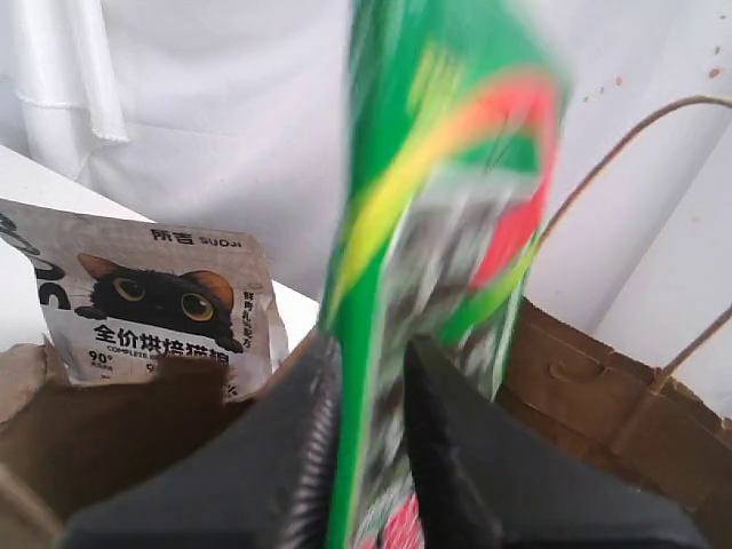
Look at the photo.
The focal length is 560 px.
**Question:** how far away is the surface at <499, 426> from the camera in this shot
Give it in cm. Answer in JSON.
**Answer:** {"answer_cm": 7.9}

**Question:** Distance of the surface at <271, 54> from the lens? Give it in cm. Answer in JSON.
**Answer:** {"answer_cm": 71.4}

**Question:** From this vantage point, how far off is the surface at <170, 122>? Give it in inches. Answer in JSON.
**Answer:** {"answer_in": 32.6}

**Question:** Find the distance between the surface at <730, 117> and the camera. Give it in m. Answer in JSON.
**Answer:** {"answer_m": 0.520}

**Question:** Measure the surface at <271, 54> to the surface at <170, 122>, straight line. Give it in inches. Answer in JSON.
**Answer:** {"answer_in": 8.2}

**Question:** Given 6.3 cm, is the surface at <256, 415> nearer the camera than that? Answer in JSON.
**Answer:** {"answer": false}

